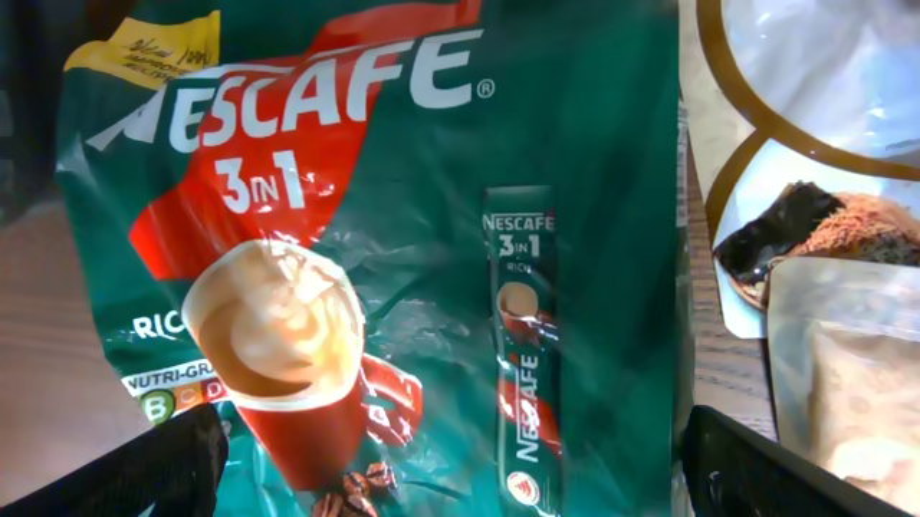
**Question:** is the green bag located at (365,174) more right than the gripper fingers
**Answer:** no

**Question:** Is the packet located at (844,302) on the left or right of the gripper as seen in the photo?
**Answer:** right

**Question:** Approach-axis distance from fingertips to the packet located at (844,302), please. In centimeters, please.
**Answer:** 3.4 centimeters

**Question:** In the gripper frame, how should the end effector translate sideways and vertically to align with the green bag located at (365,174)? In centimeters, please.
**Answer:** 2.1 centimeters to the left; 4.4 centimeters up

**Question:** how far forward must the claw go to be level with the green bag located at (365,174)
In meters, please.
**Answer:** 0.034 meters

